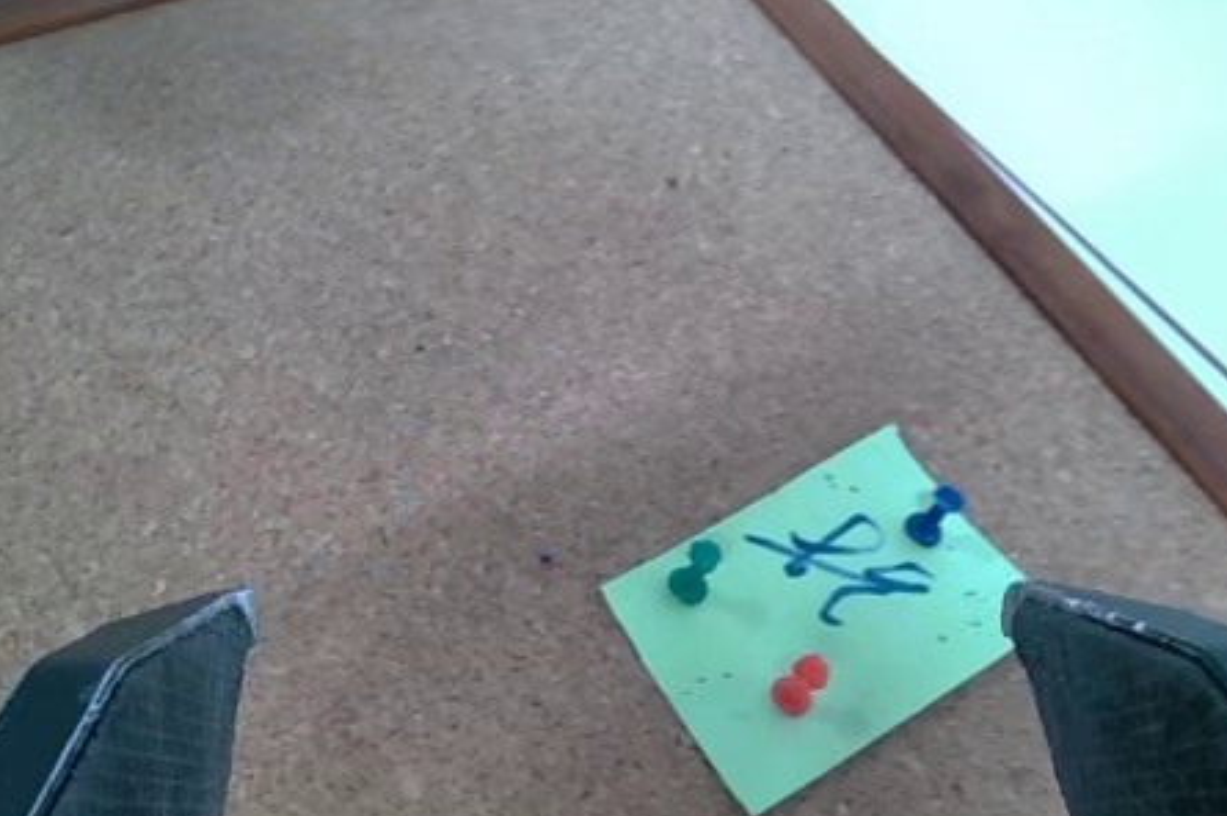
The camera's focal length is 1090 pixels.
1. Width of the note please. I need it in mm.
51
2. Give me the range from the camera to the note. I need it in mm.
205
